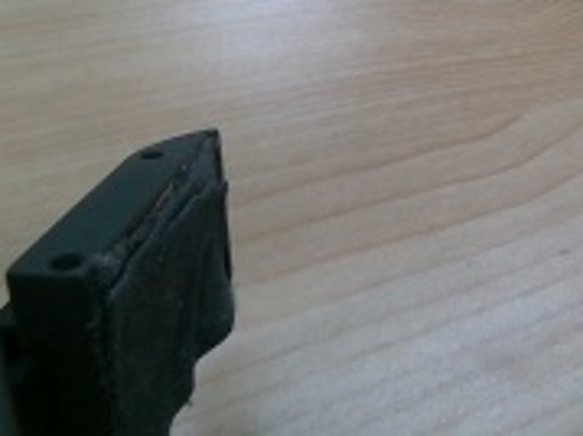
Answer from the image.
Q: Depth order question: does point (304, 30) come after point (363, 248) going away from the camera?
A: yep
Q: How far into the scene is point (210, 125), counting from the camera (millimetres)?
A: approx. 154mm
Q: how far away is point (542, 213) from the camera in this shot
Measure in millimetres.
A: approx. 141mm
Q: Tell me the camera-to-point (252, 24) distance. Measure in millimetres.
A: approx. 172mm
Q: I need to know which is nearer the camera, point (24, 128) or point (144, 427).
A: point (144, 427)
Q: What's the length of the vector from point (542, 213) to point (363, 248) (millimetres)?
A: approx. 38mm
